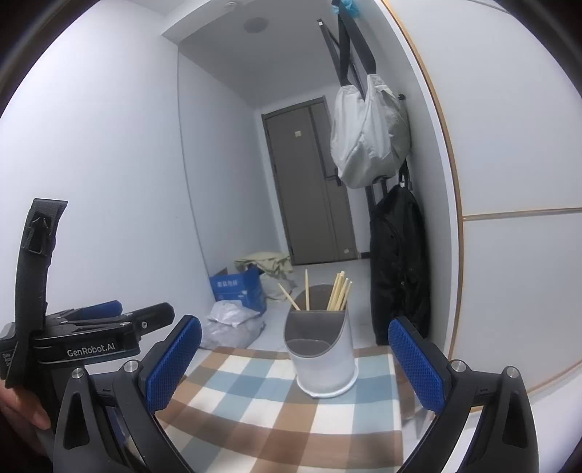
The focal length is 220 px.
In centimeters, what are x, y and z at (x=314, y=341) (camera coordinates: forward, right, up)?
(33.7, 3.2, -14.3)

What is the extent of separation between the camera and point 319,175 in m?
2.529

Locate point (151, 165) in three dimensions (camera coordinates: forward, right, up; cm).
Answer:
(110.0, -88.2, 53.0)

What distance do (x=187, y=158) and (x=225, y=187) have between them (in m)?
0.496

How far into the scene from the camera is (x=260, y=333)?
4.533 ft

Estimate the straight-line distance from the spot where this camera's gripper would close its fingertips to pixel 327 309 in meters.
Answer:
0.262

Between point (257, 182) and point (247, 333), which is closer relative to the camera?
point (247, 333)

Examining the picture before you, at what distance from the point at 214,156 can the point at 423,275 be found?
1831mm

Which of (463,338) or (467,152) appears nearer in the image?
(467,152)

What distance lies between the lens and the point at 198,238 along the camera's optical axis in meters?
1.479

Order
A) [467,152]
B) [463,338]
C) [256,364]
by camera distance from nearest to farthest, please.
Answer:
[467,152], [463,338], [256,364]

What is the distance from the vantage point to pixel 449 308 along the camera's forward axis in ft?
1.125

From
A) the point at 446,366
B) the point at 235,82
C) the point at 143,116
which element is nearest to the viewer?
the point at 446,366

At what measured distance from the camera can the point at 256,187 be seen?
241.5cm

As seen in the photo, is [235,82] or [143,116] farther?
[235,82]

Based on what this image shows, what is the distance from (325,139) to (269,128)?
0.755m

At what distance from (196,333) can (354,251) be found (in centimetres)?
263.7

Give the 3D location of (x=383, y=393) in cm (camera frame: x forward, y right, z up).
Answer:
(30.1, 14.9, -23.9)

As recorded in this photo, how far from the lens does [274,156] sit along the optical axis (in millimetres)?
2640

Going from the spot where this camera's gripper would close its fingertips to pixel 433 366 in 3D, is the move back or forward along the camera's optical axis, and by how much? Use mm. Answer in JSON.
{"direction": "back", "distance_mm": 63}

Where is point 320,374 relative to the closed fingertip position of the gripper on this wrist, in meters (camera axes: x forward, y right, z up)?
(0.187, 0.039, -0.157)

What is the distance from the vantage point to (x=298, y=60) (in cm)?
217.7

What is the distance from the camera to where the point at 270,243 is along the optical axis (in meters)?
2.581

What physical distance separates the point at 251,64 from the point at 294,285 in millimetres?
2936

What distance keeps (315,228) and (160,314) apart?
2.613 metres

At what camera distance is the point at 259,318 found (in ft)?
4.703

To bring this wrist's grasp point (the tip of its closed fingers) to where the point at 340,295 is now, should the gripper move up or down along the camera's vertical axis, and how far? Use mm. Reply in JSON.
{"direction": "down", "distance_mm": 35}
